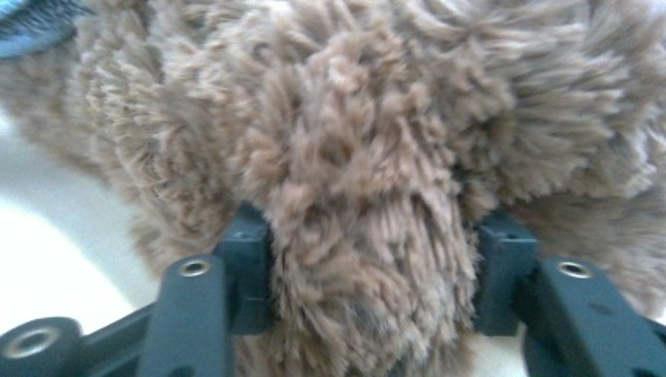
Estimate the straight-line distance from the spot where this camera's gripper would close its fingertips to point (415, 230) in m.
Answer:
0.04

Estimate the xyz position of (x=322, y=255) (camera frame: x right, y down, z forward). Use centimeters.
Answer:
(-0.2, 1.5, 7.5)

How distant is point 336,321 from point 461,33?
0.220 ft

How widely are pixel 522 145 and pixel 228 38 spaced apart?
2.88 inches

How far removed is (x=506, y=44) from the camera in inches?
2.74

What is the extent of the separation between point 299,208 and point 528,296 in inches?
2.06

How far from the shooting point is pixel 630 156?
2.82 inches

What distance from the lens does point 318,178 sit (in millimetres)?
75

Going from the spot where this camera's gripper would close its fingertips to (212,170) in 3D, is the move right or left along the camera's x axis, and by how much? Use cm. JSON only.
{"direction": "left", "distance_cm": 4.2}

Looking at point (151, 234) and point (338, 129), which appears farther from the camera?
point (151, 234)

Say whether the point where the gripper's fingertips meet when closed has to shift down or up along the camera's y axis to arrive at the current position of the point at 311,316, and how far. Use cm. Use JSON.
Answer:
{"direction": "down", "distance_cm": 2.2}

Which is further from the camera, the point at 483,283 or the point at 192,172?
the point at 192,172

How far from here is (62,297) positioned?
13.4 cm

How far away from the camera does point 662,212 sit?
7.9cm

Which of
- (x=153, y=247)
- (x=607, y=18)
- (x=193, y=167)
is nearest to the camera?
(x=607, y=18)

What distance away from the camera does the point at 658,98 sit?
2.66 inches

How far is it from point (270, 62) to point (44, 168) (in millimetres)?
181

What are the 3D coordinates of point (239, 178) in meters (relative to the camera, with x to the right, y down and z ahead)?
(-0.023, -0.002, 0.084)

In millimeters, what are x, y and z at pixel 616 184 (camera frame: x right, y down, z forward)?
(62, -1, 74)

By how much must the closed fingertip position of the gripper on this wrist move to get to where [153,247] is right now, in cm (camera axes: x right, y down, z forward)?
(-7.9, 1.7, 2.1)

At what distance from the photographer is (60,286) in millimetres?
137

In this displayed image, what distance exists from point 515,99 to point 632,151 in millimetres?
26

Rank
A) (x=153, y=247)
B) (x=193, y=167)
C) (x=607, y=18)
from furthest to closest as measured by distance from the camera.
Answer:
(x=153, y=247), (x=193, y=167), (x=607, y=18)

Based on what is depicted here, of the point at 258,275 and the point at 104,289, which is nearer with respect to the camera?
the point at 258,275

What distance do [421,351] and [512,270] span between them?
27mm

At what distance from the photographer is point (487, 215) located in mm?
82

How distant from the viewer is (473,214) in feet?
0.26
